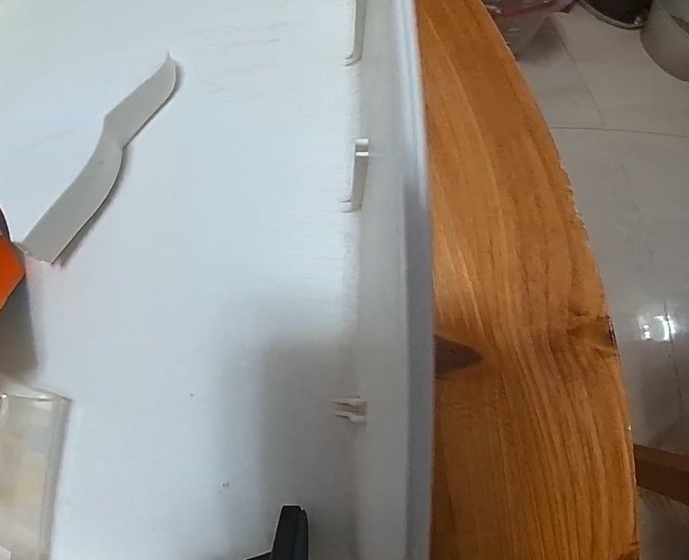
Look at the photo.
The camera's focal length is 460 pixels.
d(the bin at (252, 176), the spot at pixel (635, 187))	100 centimeters
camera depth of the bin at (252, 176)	15 centimeters
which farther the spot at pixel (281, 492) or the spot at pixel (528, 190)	the spot at pixel (528, 190)
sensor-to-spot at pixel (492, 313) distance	14 centimeters
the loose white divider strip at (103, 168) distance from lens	14 centimeters
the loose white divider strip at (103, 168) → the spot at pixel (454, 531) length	17 centimeters
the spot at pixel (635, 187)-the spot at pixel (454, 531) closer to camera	the spot at pixel (454, 531)
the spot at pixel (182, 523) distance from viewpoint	12 centimeters
